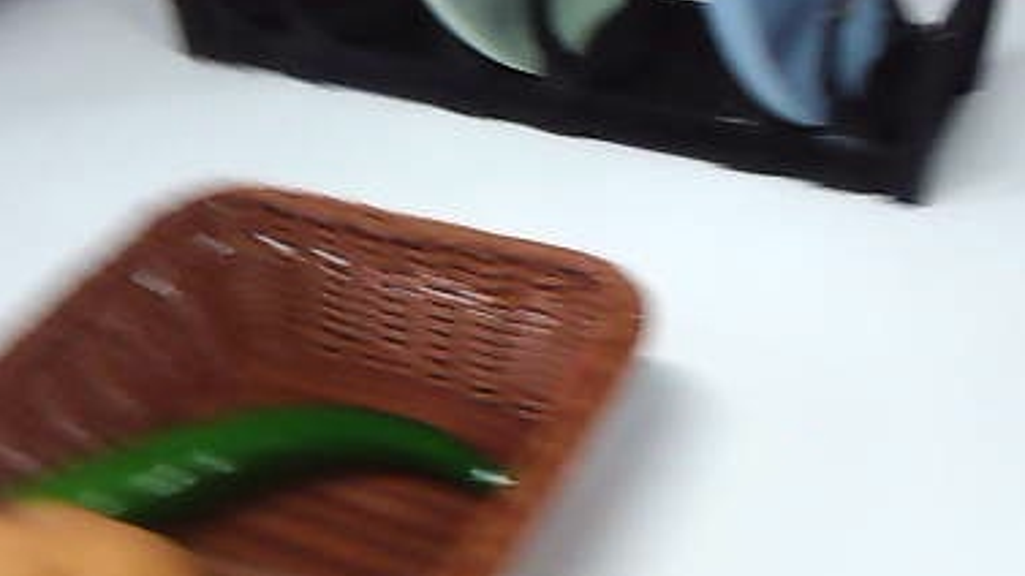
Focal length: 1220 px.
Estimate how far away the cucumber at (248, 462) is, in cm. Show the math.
True size ≈ 13.8 cm
Edges: (16, 485), (463, 441)
Size in the image = sqrt((463 - 16)^2 + (485 - 441)^2) = 449 px
Distance from the camera = focal length * true size / size in the image = 1220 * 13.8 / 449 = 37.5 cm
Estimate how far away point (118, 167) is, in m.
0.603
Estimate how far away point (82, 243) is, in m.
0.557
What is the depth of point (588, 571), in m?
0.412
